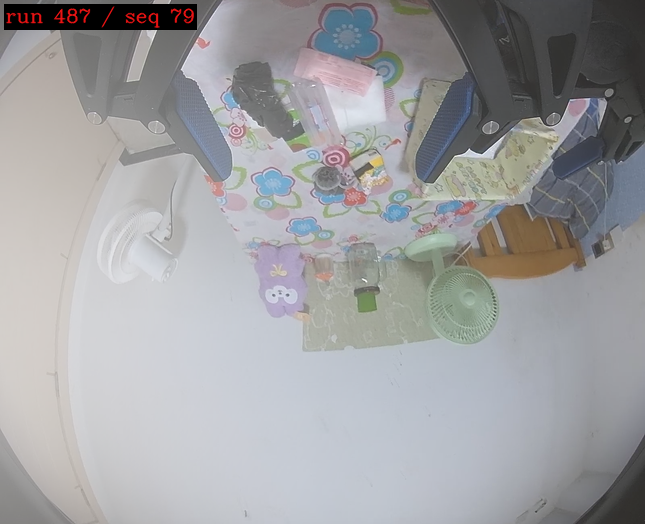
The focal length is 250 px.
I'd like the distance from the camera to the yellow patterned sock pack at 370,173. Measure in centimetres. approximately 39.4 cm
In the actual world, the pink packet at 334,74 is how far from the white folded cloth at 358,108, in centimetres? approximately 5.9 cm
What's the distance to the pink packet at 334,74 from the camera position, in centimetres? approximately 24.0 cm
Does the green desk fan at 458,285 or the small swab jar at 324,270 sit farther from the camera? the small swab jar
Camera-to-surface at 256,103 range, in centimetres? approximately 23.9 cm
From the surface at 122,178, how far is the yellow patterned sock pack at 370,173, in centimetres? approximately 135.8 cm
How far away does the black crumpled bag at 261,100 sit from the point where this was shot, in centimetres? approximately 23.6 cm
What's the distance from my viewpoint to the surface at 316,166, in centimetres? approximately 41.0 cm
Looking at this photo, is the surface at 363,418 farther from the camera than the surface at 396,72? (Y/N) Y
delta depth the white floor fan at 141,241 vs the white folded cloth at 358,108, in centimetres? approximately 33.2 cm
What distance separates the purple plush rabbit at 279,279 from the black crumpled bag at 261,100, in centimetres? approximately 49.7 cm
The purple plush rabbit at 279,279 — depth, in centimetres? approximately 66.2 cm
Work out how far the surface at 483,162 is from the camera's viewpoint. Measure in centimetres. approximately 36.3 cm
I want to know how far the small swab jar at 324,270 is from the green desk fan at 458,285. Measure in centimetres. approximately 37.6 cm
